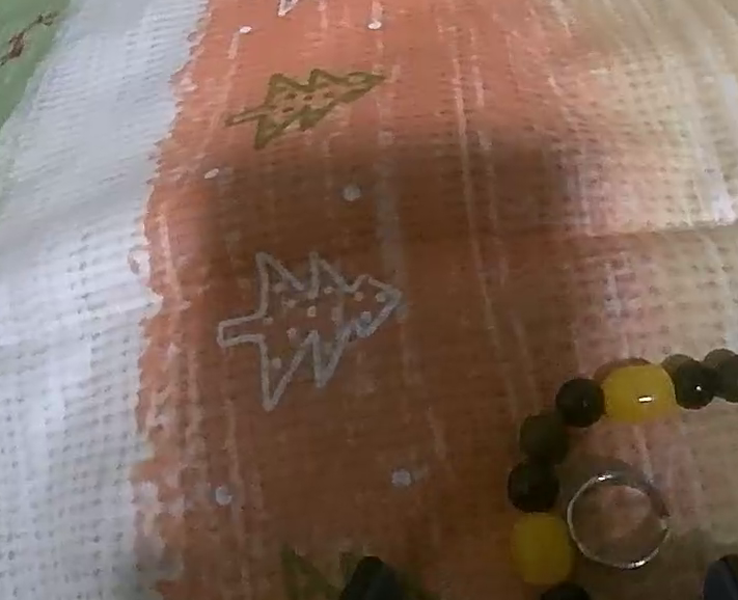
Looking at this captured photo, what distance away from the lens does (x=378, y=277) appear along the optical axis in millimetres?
139

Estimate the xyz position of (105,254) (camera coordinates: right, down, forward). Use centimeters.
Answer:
(-7.1, -1.4, 16.0)

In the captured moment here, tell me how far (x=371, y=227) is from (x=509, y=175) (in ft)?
0.11

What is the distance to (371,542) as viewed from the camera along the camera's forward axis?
115 mm

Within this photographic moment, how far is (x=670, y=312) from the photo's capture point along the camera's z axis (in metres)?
0.12

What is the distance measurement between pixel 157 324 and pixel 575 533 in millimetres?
104

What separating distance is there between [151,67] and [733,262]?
0.18 m

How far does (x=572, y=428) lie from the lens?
0.380ft

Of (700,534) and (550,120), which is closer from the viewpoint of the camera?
(700,534)

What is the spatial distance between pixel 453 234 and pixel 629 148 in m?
0.05

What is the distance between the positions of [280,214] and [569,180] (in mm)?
67

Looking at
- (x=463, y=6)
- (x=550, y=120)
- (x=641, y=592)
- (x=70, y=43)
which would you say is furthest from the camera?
(x=70, y=43)

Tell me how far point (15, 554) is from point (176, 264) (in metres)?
0.08

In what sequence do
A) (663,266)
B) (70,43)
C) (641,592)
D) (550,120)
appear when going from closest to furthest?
(641,592) < (663,266) < (550,120) < (70,43)

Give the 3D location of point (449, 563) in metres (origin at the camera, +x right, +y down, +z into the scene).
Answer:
(0.014, 0.048, 0.110)

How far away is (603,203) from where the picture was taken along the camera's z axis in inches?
5.31

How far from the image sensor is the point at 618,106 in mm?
146

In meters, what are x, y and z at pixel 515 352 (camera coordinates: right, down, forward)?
(0.029, 0.010, 0.125)

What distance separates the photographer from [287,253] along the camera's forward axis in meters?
0.15

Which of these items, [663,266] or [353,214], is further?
[353,214]

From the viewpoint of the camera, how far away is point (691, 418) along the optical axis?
0.11 m

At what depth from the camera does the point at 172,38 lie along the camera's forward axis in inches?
7.85
